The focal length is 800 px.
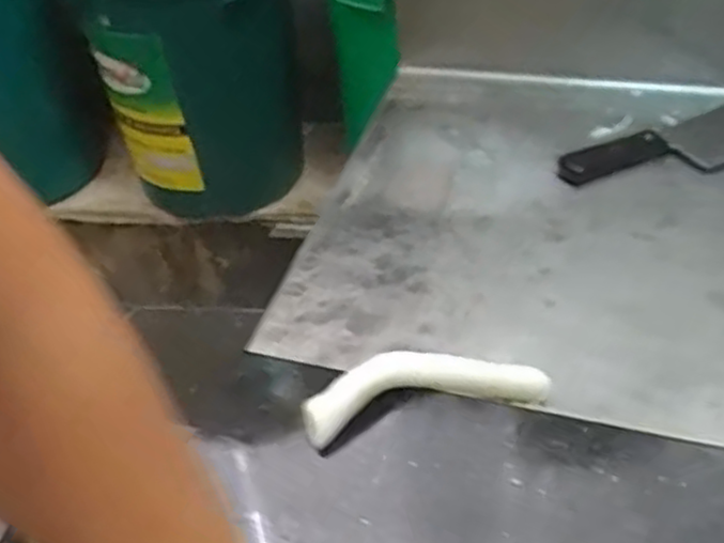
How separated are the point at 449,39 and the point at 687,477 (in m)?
0.64

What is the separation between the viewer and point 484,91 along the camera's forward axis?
954 mm

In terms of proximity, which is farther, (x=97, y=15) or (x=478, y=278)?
(x=97, y=15)

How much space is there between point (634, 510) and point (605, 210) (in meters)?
0.34

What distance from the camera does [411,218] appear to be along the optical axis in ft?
2.51

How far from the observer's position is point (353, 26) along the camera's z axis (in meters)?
1.35

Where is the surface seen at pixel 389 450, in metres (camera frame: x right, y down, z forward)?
(0.019, 0.119, 0.534)

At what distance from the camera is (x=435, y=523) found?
49.2 centimetres

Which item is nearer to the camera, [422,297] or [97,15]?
[422,297]

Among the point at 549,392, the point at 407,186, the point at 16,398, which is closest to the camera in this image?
the point at 16,398

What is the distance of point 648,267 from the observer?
0.69 metres

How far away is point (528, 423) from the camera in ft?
1.79

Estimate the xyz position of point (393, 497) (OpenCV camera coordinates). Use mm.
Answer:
(20, 143, 508)

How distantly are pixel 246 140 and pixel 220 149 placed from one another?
2.38 inches

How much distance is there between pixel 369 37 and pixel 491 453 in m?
0.97

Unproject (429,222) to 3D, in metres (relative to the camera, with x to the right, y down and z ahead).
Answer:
(0.064, -0.046, 0.761)

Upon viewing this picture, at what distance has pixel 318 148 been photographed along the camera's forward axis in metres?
1.95

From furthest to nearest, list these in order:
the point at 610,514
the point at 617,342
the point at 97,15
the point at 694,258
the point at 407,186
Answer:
the point at 97,15, the point at 407,186, the point at 694,258, the point at 617,342, the point at 610,514

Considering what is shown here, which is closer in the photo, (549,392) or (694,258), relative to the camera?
(549,392)

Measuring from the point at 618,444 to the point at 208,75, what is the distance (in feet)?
4.14

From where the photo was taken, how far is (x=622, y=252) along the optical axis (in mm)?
706

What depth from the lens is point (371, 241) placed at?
0.73 m

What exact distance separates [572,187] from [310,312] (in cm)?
29.9
